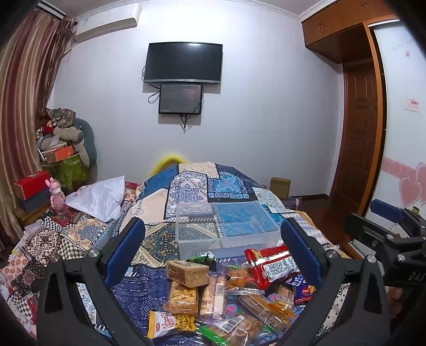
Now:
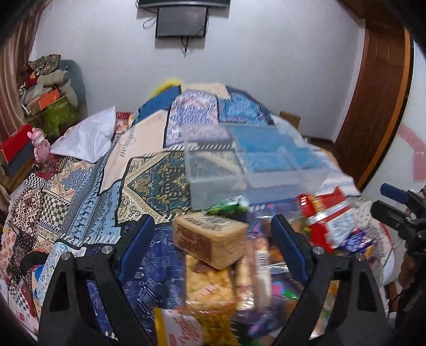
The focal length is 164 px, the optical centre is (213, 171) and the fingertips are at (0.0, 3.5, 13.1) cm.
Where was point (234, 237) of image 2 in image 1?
[198, 270]
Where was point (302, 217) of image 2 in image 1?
[247, 263]
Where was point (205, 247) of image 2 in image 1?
[182, 275]
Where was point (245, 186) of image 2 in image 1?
[219, 246]
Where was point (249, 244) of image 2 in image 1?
[212, 279]
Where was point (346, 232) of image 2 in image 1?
[282, 271]
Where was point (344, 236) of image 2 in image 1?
[281, 274]
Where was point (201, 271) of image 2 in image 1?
[179, 289]
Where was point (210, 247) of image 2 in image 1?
[184, 275]
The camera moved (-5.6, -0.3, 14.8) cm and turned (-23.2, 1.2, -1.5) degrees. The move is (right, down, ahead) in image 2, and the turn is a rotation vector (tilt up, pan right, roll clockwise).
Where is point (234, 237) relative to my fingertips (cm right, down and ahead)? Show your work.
Match in image 1: (198, 270)
Lens distortion: too large to triangulate
Depth by eye ~ 15.2 cm
Right of the camera ~ 2.1 cm
Down from the camera ~ 6.5 cm
Offset = (right, down, depth) - fingertips = (2.1, 6.5, 15.2) - (0.0, 3.5, 13.1) = (2.1, 3.0, 2.1) cm
Between the fingers? no
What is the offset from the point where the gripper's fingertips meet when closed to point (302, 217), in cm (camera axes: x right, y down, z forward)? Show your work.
Match in image 1: (247, 263)
Lens distortion: too large to triangulate
Depth by eye ~ 18.3 cm
Right of the camera ~ 11.5 cm
Down from the camera ~ 5.9 cm
Offset = (right, down, depth) - fingertips = (11.5, 5.9, 18.3) - (0.0, 3.5, 13.1) = (11.5, 2.4, 5.2) cm
Between the fingers? no
